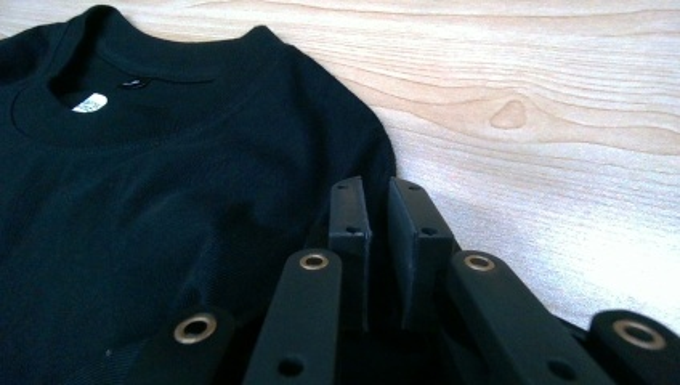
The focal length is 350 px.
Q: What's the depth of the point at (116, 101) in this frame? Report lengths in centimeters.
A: The point at (116, 101) sits about 18.6 cm away.
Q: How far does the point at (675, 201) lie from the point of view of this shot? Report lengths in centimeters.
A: Roughly 10.5 cm from the viewpoint.
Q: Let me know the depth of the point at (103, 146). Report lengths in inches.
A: Looks like 6.4 in.
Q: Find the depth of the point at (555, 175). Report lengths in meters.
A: The camera is 0.118 m from the point at (555, 175).
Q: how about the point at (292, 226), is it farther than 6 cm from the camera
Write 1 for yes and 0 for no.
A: 1
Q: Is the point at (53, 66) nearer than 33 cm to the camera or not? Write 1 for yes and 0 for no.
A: 1
